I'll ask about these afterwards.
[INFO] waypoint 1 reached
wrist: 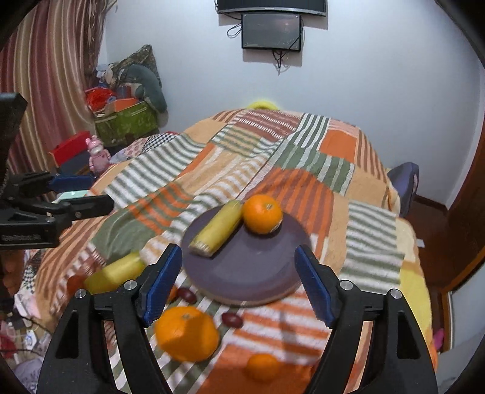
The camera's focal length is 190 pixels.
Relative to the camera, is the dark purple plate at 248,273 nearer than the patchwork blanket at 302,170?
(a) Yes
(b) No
(a) Yes
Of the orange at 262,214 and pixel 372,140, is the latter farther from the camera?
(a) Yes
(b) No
(a) Yes
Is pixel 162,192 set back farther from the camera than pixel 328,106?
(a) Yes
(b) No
(b) No
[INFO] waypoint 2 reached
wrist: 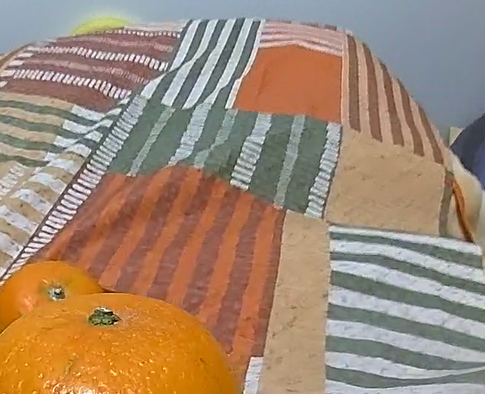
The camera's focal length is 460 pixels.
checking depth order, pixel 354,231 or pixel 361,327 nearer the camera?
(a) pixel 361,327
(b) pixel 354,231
(a) pixel 361,327
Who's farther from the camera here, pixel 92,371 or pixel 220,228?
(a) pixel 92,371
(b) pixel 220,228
(b) pixel 220,228
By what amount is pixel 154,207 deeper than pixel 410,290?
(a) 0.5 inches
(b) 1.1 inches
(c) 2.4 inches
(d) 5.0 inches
(c) 2.4 inches
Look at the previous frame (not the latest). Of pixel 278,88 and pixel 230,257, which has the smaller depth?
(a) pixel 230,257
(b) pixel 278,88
(a) pixel 230,257
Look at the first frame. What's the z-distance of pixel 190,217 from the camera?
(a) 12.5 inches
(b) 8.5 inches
(a) 12.5 inches
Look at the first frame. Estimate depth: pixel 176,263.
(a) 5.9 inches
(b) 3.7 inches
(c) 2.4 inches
(b) 3.7 inches
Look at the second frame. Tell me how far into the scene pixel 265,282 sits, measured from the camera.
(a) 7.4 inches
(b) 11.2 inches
(b) 11.2 inches
